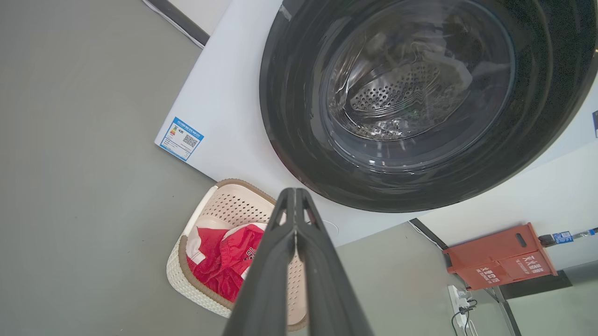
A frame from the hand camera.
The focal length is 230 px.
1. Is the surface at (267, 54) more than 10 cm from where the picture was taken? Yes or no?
yes
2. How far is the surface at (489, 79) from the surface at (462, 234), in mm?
Roughly 1627 mm in a straight line.
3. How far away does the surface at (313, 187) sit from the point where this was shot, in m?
It's roughly 0.498 m from the lens.
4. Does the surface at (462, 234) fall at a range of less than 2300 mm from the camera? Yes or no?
yes
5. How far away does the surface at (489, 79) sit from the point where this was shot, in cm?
Depth: 34.8 cm.
